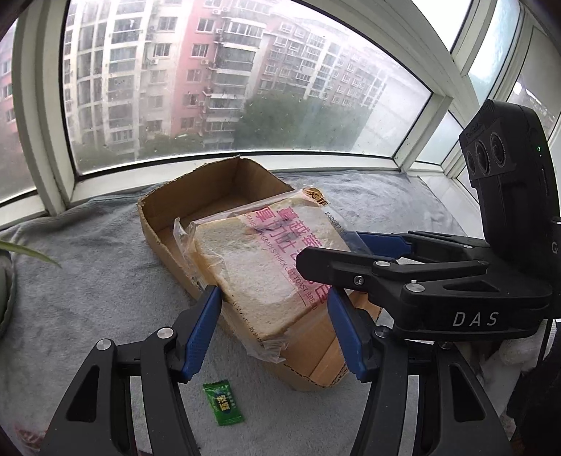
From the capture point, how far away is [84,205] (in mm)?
215

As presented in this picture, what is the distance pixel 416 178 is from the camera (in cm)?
71.2

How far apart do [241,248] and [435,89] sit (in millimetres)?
701

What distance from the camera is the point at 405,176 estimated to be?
665mm

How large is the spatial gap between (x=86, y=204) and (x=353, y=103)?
20.45 inches

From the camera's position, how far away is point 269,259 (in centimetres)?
13.3

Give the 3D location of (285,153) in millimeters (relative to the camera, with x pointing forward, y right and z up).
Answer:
(429, 9, 150)

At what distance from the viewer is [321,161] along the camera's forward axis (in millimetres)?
472

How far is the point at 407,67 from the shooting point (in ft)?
1.16

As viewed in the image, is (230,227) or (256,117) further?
(256,117)

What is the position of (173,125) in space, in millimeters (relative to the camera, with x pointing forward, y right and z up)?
(274, -154, 150)

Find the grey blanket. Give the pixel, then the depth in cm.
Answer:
(91, 273), 18.2 cm

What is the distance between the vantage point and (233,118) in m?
0.32

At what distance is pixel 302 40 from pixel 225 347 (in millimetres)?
419

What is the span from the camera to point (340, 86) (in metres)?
0.36

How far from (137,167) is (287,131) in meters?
0.27

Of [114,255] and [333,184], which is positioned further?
[333,184]

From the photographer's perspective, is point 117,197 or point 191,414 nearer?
point 191,414
